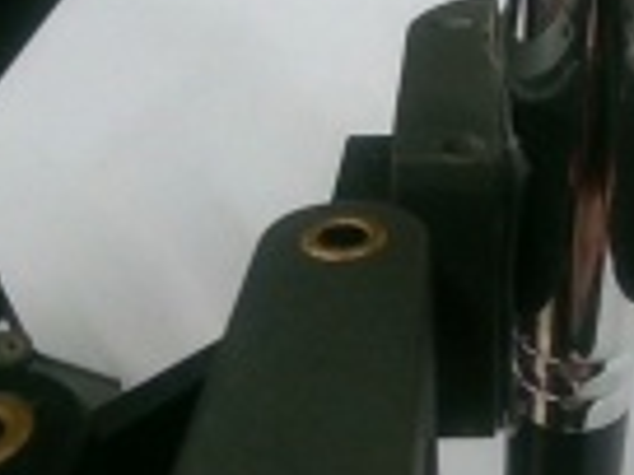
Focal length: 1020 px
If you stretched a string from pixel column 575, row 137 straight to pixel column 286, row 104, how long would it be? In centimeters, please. That's roughly 30.0 cm.
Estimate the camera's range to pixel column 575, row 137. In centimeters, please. Estimated at 8.5 cm.
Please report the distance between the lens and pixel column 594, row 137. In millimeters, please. Somewhere near 85 mm.
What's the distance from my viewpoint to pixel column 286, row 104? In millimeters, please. 380 mm.
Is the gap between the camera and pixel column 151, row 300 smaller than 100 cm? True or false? true
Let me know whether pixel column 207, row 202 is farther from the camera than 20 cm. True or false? true
